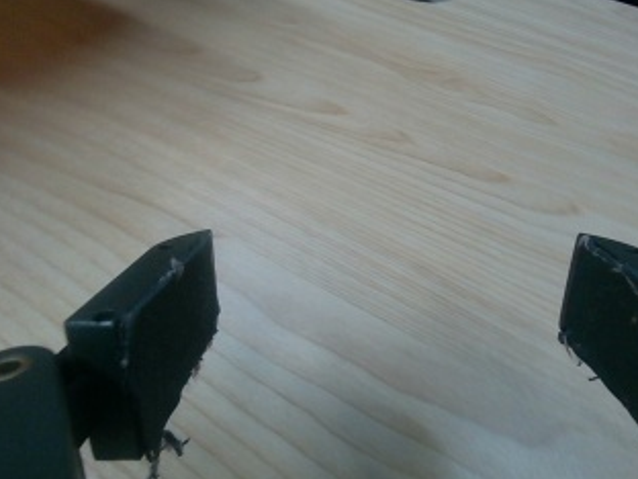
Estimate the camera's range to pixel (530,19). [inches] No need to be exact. Estimated at 12 inches.
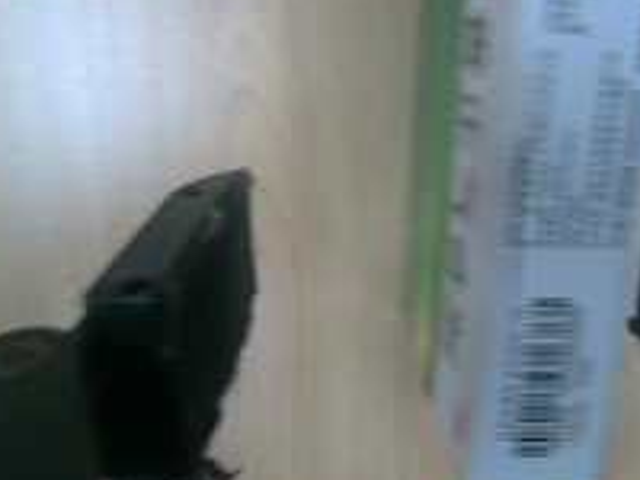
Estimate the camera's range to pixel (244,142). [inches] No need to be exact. Estimated at 8 inches.
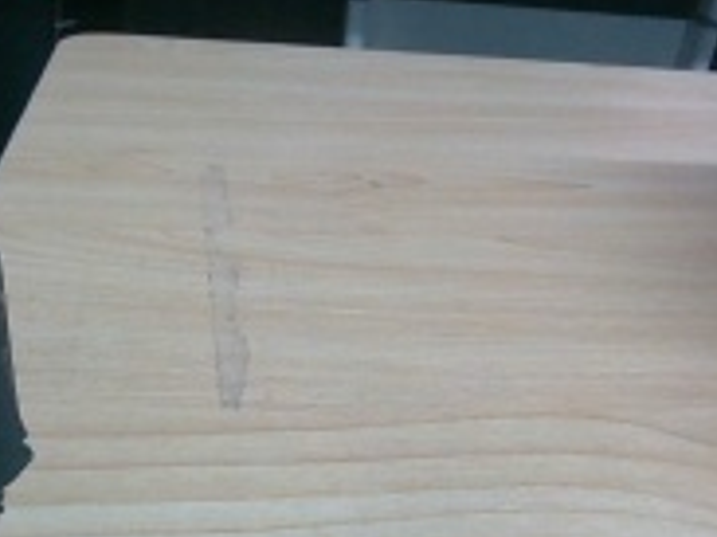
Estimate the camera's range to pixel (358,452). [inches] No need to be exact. Estimated at 8 inches.
